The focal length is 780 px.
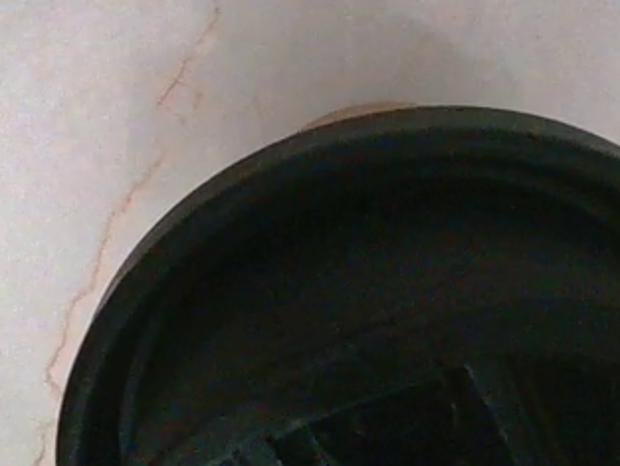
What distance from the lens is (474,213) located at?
0.279ft

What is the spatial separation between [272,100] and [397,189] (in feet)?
0.282

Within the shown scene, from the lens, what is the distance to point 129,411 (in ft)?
0.310

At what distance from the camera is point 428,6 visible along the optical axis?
6.37 inches

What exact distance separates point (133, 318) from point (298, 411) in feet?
0.096

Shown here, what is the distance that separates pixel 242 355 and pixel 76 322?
0.119m

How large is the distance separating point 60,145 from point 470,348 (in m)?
0.128

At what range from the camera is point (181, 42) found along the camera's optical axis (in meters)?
0.165

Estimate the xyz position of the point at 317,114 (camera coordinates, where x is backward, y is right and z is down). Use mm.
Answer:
(-170, 2, -26)

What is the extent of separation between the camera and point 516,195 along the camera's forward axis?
8.8cm

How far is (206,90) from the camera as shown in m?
0.168

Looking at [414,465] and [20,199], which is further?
[20,199]

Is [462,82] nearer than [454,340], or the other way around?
[454,340]

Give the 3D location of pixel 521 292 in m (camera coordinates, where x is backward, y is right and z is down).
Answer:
(-0.071, 0.019, 0.005)

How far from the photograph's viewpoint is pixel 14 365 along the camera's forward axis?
19.1cm

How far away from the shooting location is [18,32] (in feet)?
0.540

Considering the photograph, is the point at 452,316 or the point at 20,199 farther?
the point at 20,199
